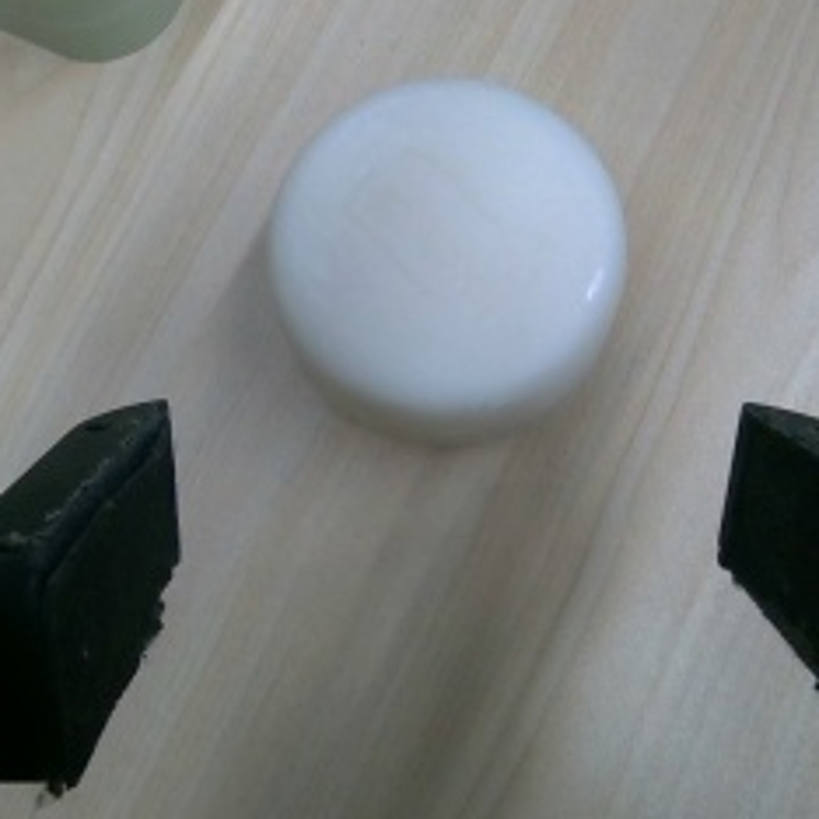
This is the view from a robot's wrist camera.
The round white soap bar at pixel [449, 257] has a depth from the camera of 13 centimeters.
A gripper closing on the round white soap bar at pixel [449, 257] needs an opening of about 6 centimeters.
